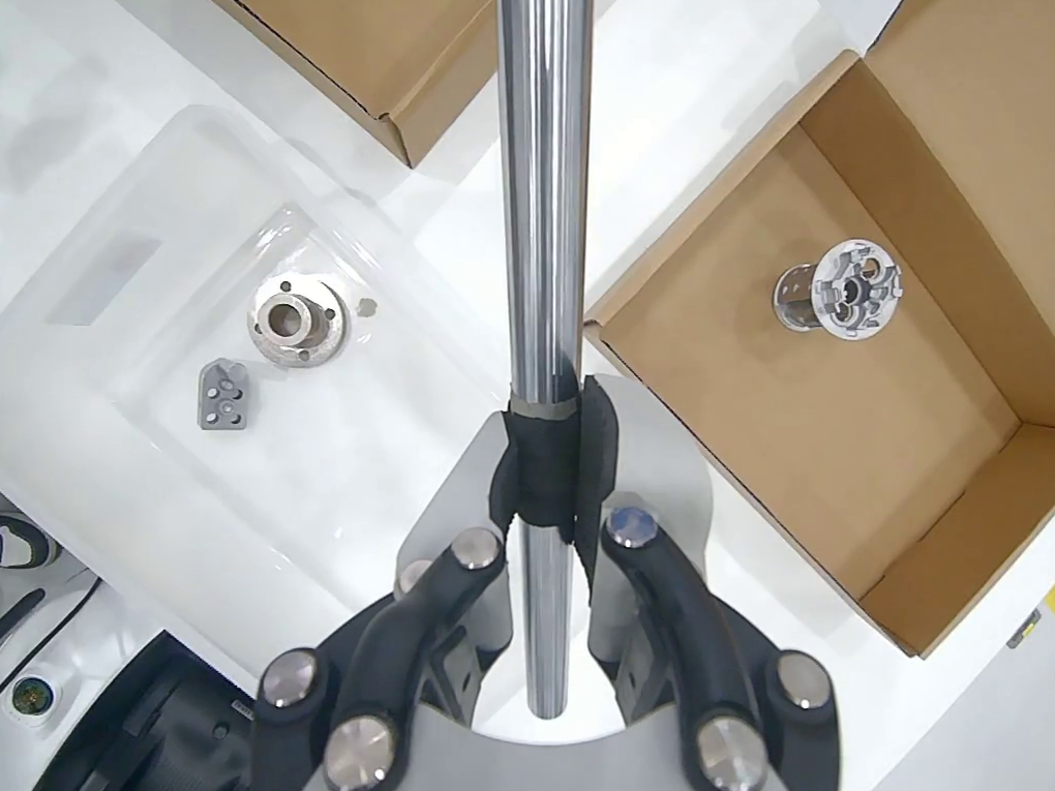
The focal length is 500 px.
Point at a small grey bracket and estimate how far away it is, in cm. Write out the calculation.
Position in the image: (227, 398)
Opposite edges: (222, 430), (225, 360)
Size in the image = sqrt((225 - 222)^2 + (430 - 360)^2) = 70 px
Real size ≈ 4.3 cm
Depth = focal length * real size / size in the image = 500 * 4.3 / 70 = 30.7 cm
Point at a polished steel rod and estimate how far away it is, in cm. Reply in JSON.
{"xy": [539, 155], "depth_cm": 9.1}
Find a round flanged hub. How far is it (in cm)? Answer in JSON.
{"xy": [296, 324], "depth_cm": 30.1}
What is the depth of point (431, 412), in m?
0.325
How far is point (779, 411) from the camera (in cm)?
35.6
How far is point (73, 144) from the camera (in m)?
0.272
